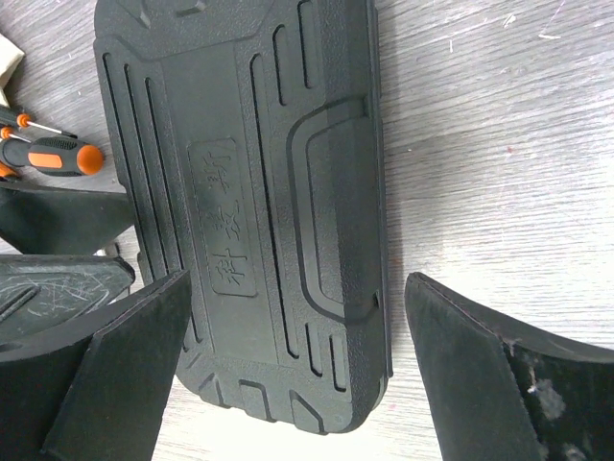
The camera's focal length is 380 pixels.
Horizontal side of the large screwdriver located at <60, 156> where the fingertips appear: right
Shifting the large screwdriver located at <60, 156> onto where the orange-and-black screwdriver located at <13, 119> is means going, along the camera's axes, 2.3 in to the left, 1.5 in up and 1.2 in forward.
